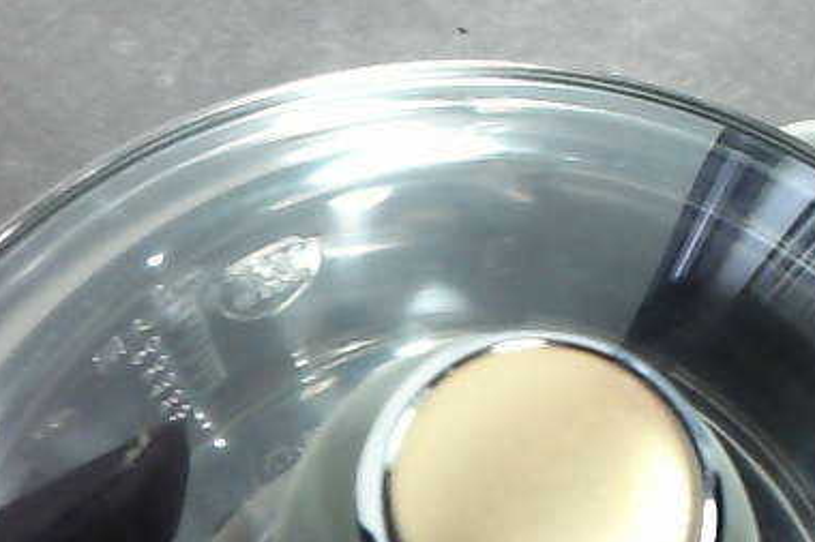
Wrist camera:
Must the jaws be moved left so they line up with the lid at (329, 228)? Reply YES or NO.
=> YES.
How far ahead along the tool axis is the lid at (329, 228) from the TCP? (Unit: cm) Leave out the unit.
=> 9.6
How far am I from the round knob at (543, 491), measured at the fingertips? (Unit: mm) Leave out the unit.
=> 8
